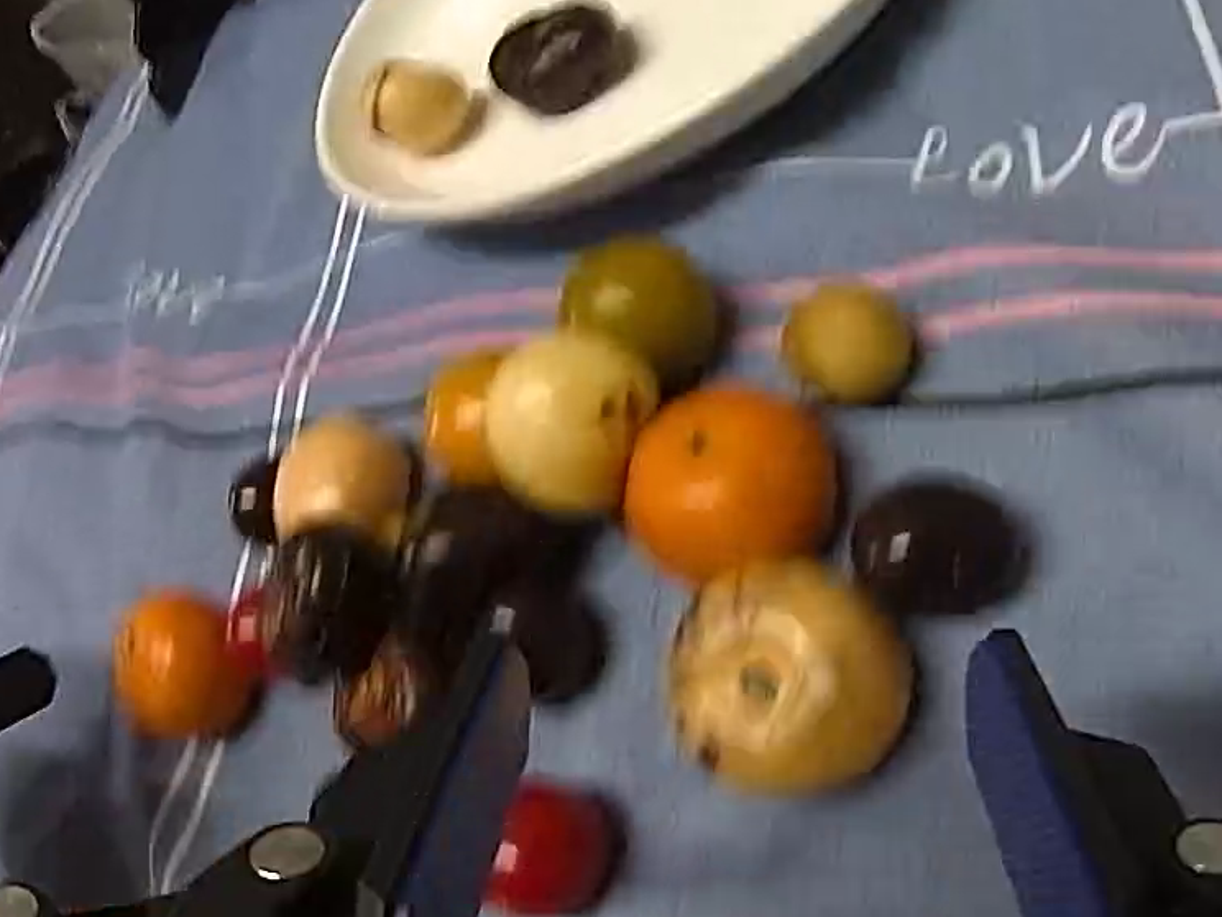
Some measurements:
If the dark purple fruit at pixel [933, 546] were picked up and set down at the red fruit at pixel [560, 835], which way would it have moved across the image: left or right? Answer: left
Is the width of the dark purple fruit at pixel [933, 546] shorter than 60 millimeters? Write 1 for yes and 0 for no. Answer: 1
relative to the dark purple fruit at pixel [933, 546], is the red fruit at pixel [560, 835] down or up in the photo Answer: down
